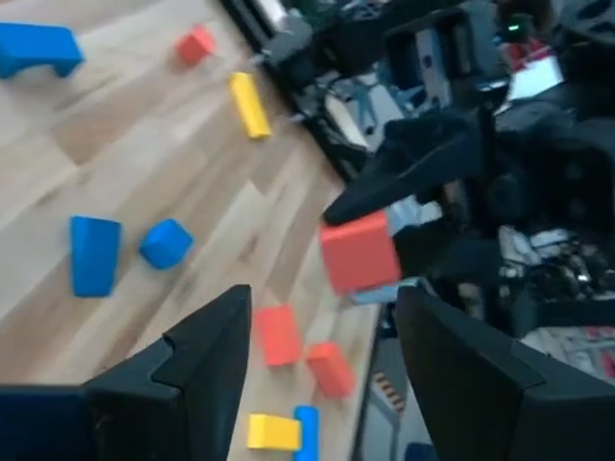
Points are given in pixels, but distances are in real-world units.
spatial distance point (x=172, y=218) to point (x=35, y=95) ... 14.8 cm
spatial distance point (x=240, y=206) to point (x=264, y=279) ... 9.2 cm
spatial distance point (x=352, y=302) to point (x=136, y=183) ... 37.0 cm
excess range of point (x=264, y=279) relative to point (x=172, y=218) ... 11.6 cm
